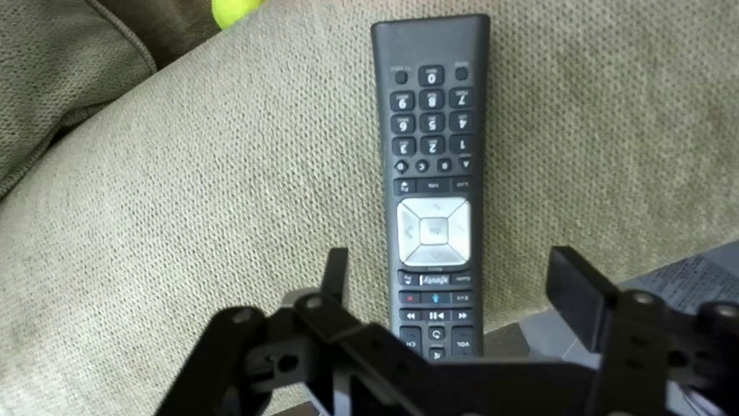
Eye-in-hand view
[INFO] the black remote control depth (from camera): 17.6 cm
